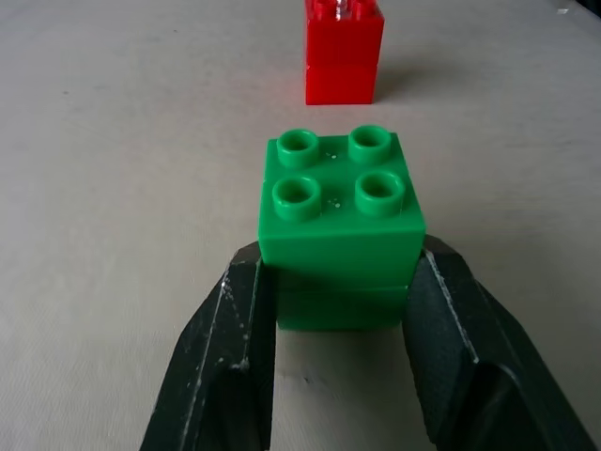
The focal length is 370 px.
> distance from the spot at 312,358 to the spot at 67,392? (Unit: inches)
Straight line: 2.4 inches.
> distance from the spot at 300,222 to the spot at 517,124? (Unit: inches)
Straight line: 4.9 inches.
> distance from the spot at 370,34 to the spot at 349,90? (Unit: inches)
Straight line: 0.9 inches.
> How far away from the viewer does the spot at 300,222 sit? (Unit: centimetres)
Looks like 7.4 centimetres.
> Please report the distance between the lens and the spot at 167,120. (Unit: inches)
The depth is 6.2 inches.
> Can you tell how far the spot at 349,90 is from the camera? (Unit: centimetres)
About 16.2 centimetres.
